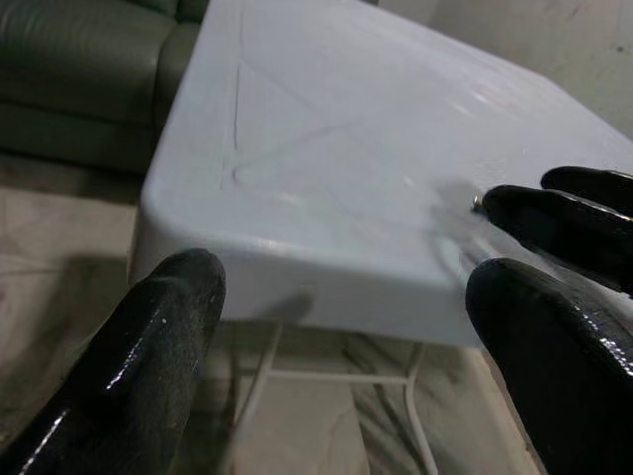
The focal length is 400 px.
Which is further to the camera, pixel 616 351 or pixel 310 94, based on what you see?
pixel 310 94

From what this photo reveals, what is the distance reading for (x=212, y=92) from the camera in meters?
0.244

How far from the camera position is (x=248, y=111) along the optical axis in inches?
9.59

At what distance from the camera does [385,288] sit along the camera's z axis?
190 millimetres

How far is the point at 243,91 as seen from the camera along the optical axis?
26.3cm

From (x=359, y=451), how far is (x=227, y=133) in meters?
0.854

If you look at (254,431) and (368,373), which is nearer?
(254,431)

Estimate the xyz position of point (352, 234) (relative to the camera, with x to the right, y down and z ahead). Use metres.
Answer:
(0.016, -0.003, 0.187)

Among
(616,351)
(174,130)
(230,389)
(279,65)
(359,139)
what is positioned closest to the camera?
(616,351)

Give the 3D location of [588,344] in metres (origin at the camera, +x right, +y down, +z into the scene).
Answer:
(0.043, 0.017, 0.064)

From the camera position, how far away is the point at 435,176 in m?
0.270

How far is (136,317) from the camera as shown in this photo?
0.221 ft

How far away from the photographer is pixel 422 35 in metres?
0.736

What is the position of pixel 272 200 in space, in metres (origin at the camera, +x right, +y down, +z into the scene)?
(-0.021, -0.018, 0.183)

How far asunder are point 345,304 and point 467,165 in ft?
0.588

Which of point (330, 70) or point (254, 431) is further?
point (254, 431)

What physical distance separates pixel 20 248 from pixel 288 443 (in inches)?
28.88

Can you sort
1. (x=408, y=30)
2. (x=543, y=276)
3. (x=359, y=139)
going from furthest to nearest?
(x=408, y=30)
(x=359, y=139)
(x=543, y=276)

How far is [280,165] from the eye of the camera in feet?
0.686

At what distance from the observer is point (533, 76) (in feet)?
2.826

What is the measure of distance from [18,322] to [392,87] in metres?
0.858

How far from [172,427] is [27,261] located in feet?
3.351

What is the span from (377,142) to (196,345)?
0.226 meters
